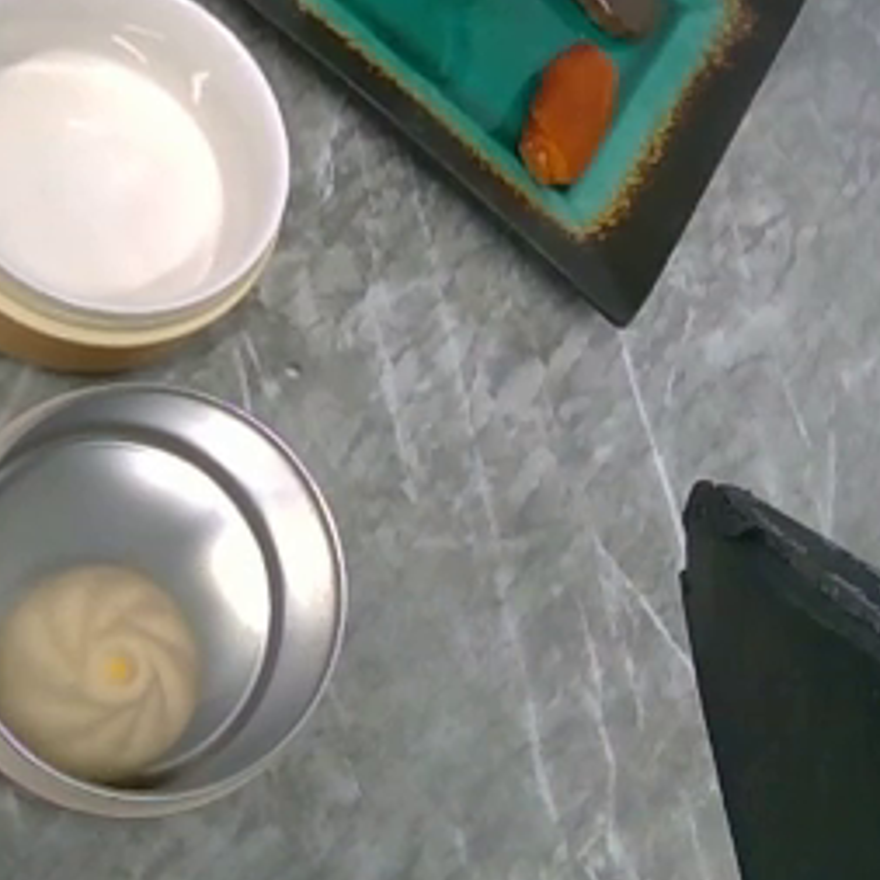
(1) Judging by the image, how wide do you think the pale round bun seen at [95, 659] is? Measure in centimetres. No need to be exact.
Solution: 5 cm
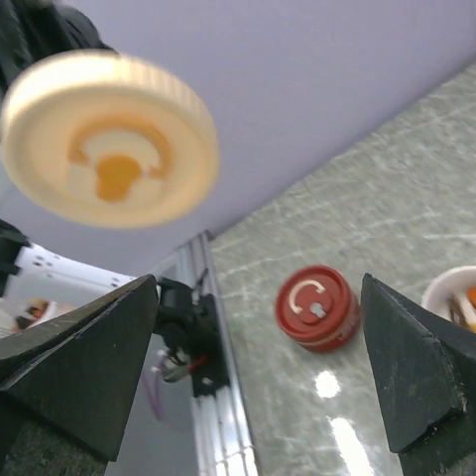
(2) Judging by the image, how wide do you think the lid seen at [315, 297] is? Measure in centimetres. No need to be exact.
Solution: 11 cm
